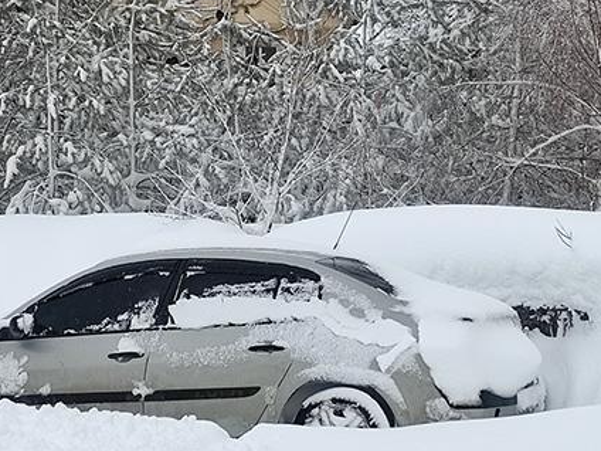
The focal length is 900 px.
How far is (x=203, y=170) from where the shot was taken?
62.6ft

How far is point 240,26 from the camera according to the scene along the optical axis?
21.2 meters

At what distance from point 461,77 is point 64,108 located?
8481 mm

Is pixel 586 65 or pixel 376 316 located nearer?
pixel 376 316

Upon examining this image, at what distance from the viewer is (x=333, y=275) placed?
220 inches

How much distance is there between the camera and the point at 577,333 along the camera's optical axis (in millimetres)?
6517

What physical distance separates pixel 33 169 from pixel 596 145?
39.9ft

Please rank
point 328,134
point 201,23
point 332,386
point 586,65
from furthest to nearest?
1. point 201,23
2. point 328,134
3. point 586,65
4. point 332,386

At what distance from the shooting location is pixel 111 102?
20180 millimetres

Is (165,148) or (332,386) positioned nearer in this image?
(332,386)

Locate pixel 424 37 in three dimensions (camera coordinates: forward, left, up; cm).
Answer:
(1911, -263, 398)

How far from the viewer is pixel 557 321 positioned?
656 centimetres

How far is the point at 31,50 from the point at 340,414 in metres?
16.0

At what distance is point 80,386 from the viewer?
5.55 m

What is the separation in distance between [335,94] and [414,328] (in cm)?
1424

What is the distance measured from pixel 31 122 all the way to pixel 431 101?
862 centimetres

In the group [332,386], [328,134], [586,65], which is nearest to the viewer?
[332,386]

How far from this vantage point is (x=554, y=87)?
1554 centimetres

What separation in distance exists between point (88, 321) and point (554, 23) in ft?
39.7

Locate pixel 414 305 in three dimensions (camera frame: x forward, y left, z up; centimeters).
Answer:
(546, -70, -49)

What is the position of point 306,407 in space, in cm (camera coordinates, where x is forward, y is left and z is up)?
(527, -4, -107)

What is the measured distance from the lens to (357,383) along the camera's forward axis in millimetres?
5197

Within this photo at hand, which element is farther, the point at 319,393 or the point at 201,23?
the point at 201,23
